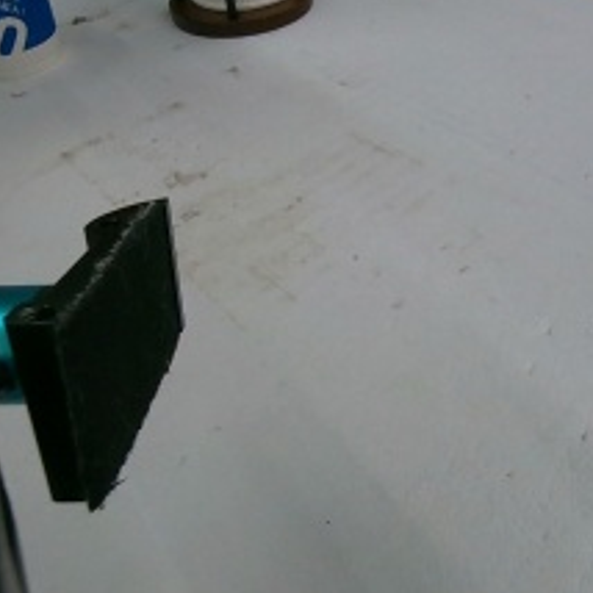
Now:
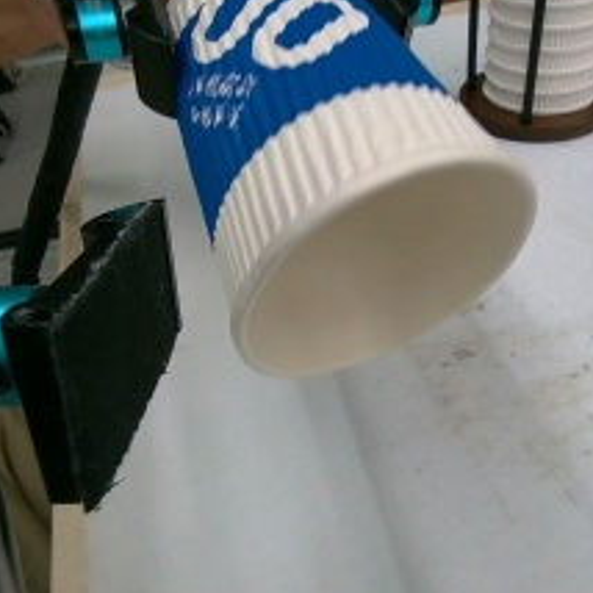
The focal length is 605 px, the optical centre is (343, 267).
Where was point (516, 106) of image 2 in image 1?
[221, 4]
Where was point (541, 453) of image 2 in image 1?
[264, 271]
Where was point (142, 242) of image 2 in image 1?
on the gripper
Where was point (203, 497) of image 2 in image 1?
out of view
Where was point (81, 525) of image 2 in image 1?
out of view
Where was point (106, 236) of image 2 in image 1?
on the gripper
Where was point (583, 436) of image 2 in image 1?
[298, 250]
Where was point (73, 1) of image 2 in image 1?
out of view
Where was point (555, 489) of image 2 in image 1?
[277, 294]
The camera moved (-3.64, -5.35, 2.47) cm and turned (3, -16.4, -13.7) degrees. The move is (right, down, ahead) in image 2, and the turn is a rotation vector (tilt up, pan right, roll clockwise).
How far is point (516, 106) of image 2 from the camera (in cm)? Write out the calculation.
Match in image 1: (221, 4)
Lens distortion: small
Without the rotation = (221, 4) rotated by (-3, 16.4, 13.7) degrees = (455, 41)
Shift in y = 41 - 106 = -65 px
Pixels from centre = 41 - 267 = -226 px
Depth = (focal length * move down - pixels from centre * move ahead) / shift = (605 * (-5.35) - (-226) * 2.47) / (-65) = (-3236.75 - (-558.22)) / (-65) = -2678.53 / (-65) = 41.2 cm
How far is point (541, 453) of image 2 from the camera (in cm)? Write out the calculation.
Match in image 1: (264, 271)
Lens distortion: small
Without the rotation = (264, 271) rotated by (-3, 16.4, 13.7) degrees = (434, 305)
Shift in y = 305 - 453 = -148 px
Pixels from centre = 305 - 267 = 38 px
Depth = (focal length * move down - pixels from centre * move ahead) / shift = (605 * (-5.35) - 38 * 2.47) / (-148) = (-3236.75 - 93.86) / (-148) = -3330.61 / (-148) = 22.5 cm
